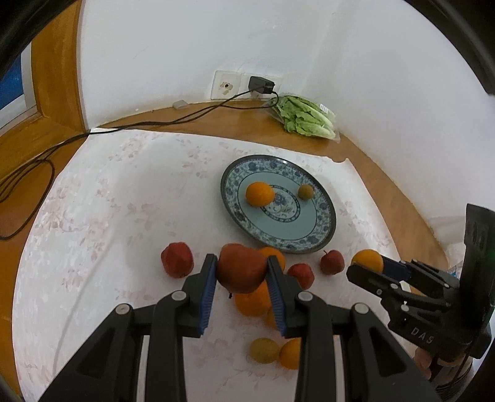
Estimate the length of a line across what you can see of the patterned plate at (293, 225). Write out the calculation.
Real size ~ 17.4 cm
Edges: (226, 168), (331, 238)
Size in the image = sqrt((331 - 226)**2 + (238 - 168)**2) = 126 px
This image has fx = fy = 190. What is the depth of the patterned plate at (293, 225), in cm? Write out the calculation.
Depth = focal length * real size / size in the image = 190 * 17.4 / 126 = 26.2 cm
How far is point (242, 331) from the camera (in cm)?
15.7
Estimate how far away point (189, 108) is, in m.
0.410
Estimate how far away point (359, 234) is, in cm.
27.3
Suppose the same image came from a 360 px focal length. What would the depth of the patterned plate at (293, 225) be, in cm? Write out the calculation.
Depth = focal length * real size / size in the image = 360 * 17.4 / 126 = 49.7 cm
